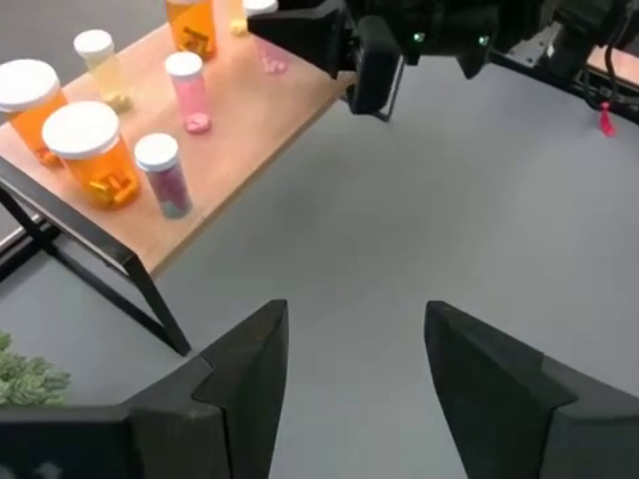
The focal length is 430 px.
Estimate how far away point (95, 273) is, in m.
0.446
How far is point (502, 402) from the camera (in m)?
0.070
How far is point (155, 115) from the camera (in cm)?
37.0
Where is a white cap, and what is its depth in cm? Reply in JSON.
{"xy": [20, 84], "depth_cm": 28.6}
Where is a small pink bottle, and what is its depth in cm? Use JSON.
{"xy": [184, 64], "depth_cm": 31.3}
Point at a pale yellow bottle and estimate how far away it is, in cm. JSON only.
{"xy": [92, 41], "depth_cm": 31.9}
